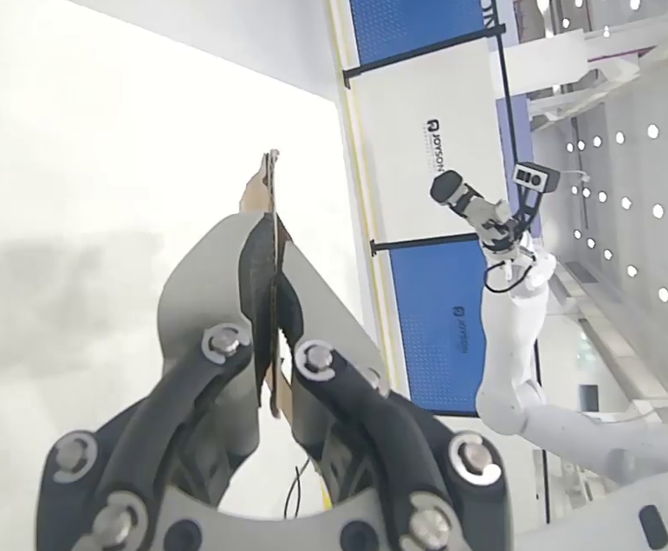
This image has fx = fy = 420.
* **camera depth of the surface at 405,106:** 328.2 cm.
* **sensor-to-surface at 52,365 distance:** 25.4 cm.
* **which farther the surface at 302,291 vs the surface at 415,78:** The surface at 415,78.
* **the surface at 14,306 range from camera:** 23.1 cm.
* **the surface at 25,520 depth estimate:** 23.0 cm.
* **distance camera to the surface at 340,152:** 96.5 cm.
